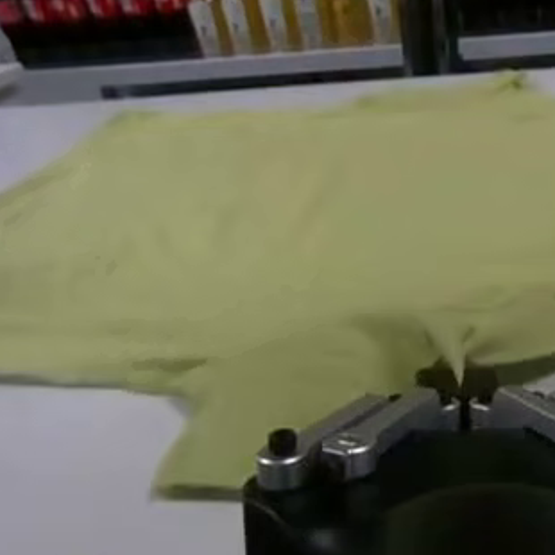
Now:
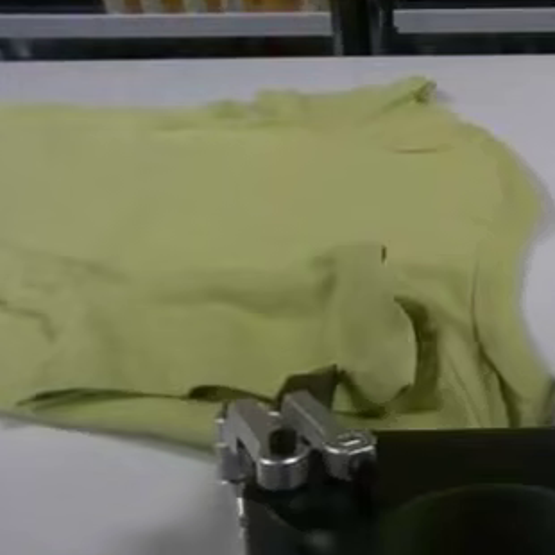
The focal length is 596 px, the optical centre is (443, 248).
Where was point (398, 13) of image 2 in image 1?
[462, 42]
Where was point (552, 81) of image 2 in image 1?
out of view
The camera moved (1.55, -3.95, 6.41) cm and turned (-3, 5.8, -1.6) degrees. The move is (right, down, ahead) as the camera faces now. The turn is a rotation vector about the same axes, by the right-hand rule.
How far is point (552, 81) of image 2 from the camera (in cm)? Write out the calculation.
Same point in image 1: out of view, so can't triangulate
Depth by eye ≈ 53.9 cm
